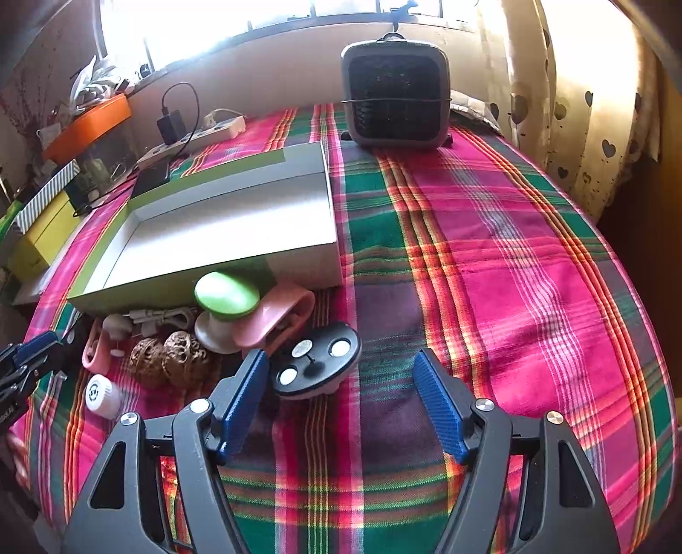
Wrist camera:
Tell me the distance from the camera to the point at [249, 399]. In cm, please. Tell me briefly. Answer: 8.8 centimeters or so.
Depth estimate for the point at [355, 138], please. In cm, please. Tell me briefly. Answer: Looks like 27.0 centimeters.
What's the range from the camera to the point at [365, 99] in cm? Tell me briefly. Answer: Roughly 22.6 centimeters from the viewpoint.
